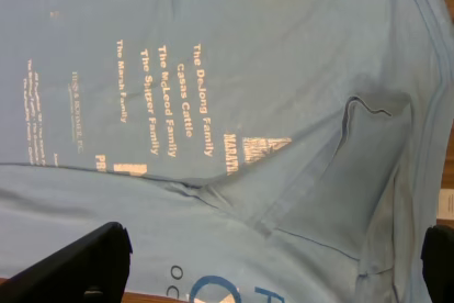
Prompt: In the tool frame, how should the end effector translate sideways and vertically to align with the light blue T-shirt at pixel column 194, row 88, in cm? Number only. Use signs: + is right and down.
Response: (-8.3, 5.5)

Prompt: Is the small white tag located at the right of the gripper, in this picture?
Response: Yep

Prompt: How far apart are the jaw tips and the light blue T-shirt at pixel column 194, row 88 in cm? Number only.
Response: 28.0

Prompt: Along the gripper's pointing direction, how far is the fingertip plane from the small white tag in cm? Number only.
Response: 17.1

